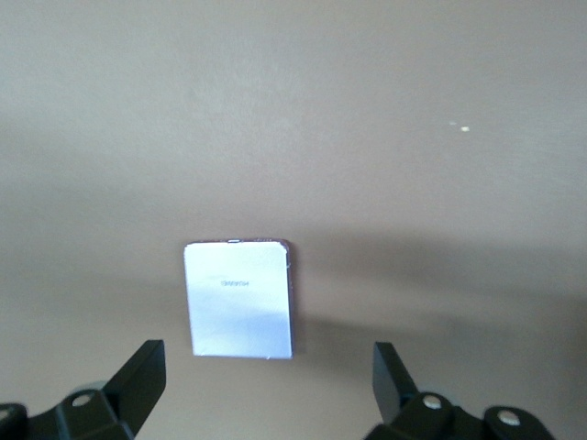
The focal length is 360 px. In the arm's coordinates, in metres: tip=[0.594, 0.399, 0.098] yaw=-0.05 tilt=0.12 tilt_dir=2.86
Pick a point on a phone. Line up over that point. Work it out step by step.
Phone: pixel (237, 279)
Where the gripper would land: (294, 291)
Offset right in the image ≈ -0.040 m
Offset up in the image ≈ 0.012 m
Image right, in the arm's axes = (cos(yaw), sin(yaw)) = (cos(-0.05), sin(-0.05)) = (0.999, -0.050)
Image up, in the arm's axes = (-sin(yaw), cos(yaw)) = (0.050, 0.999)
Move = offset right * image right + offset up * image up = -0.040 * (0.999, -0.050) + 0.012 * (0.050, 0.999) = (-0.039, 0.014) m
Goal = tip + move = (0.594, 0.399) + (-0.039, 0.014) = (0.555, 0.413) m
Length of the move = sqrt((-0.039)^2 + 0.014^2) = 0.041 m
Already lined up (within 0.02 m)? 0.041 >= 0.02, so no
